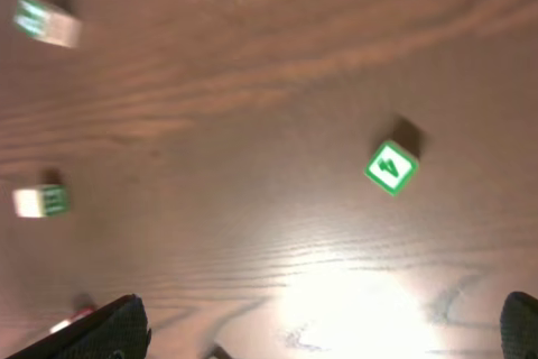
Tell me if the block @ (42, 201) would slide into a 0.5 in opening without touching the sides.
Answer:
nope
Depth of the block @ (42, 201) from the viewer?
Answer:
It's 15 in away.
